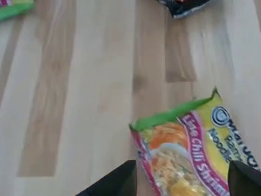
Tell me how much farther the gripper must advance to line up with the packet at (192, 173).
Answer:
Close to 9.6 centimeters.
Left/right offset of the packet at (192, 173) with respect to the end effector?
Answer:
Approximately 1.7 centimeters right.
